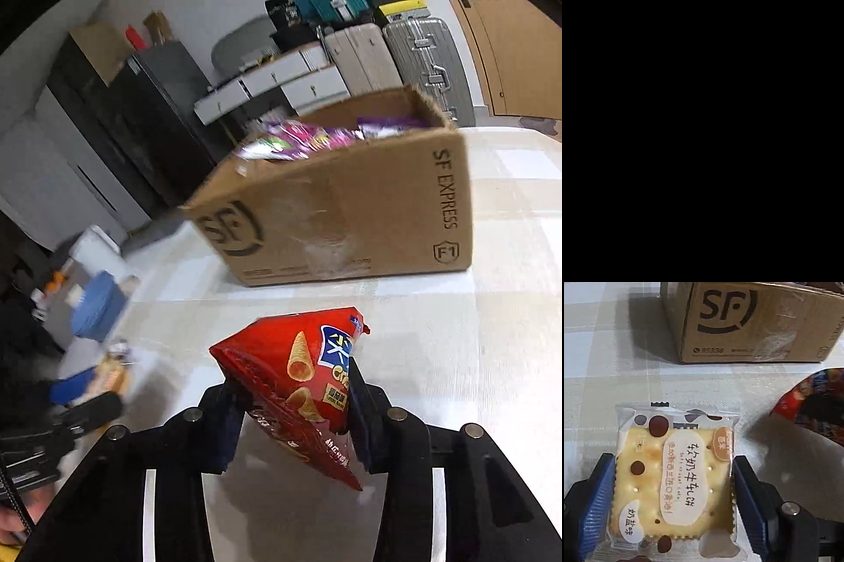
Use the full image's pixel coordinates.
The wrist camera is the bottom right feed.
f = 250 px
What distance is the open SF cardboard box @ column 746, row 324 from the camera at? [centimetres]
Roughly 22.7 cm.
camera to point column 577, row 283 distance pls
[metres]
Roughly 0.333 m.
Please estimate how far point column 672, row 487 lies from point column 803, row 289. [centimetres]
Roughly 21.2 cm.
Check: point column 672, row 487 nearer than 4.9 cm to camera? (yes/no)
No.
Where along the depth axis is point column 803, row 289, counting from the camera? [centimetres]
Roughly 20.3 cm.
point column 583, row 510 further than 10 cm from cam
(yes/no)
No.
